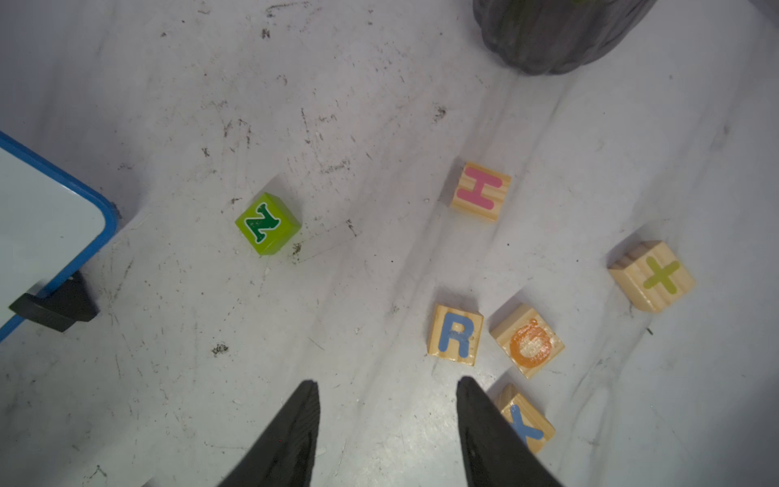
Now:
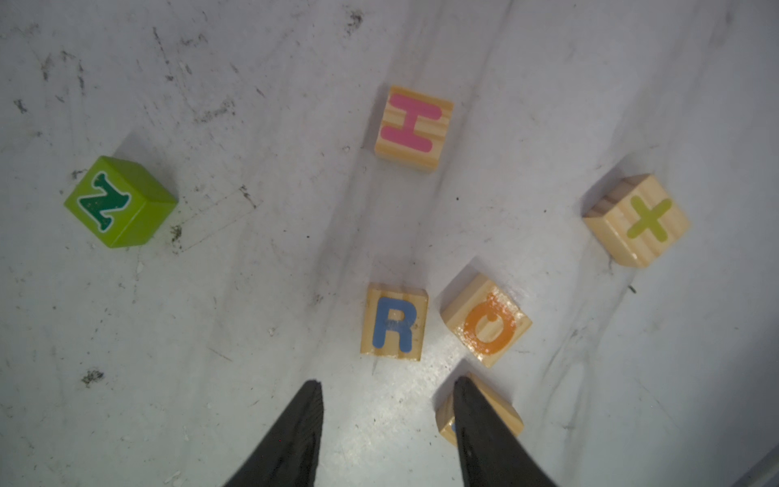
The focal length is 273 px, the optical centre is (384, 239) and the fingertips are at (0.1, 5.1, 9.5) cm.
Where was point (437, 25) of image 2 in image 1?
[500, 120]
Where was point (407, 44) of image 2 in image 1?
[477, 131]
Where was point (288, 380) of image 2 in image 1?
[365, 370]
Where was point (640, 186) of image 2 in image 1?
[654, 249]
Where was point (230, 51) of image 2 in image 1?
[351, 127]
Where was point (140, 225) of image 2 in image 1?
[279, 241]
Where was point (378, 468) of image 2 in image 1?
[430, 455]
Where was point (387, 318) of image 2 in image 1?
[450, 329]
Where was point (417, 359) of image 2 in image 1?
[472, 364]
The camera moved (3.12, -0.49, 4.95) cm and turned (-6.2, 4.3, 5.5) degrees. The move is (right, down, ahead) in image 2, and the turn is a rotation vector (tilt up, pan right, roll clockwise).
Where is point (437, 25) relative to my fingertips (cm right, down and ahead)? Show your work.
Same point in image 1: (500, 120)
Lens distortion: small
With the camera's turn undone = (500, 120) rotated by (6.2, -4.3, -5.5) degrees = (469, 77)
Shift in y = 77 - 25 = 52 px
Pixels from centre = 77 - 239 = -162 px
Depth = (focal length * move down - pixels from centre * move ahead) / shift = (273 * (-0.49) - (-162) * 4.95) / 52 = (-133.77 - (-801.9)) / 52 = 668.13 / 52 = 12.8 cm
Right of the camera: about 2.5 cm
Down from the camera: about -9.4 cm
From the fingertips = (right, down, depth) - fingertips = (2.5, -9.4, 12.8) - (0.1, 5.1, 9.5) = (2.4, -14.5, 3.3) cm
If I closed now, would that point be between the fingertips? no
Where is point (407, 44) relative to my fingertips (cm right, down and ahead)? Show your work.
Same point in image 1: (477, 131)
Lens distortion: small
With the camera's turn undone = (477, 131) rotated by (6.2, -4.3, -5.5) degrees = (446, 90)
Shift in y = 90 - 44 = 46 px
Pixels from centre = 90 - 239 = -149 px
Depth = (focal length * move down - pixels from centre * move ahead) / shift = (273 * (-0.49) - (-149) * 4.95) / 46 = (-133.77 - (-737.55)) / 46 = 603.78 / 46 = 13.1 cm
Right of the camera: about 1.1 cm
Down from the camera: about -8.7 cm
From the fingertips = (right, down, depth) - fingertips = (1.1, -8.7, 13.1) - (0.1, 5.1, 9.5) = (1.0, -13.8, 3.6) cm
If I closed now, would that point be between the fingertips? no
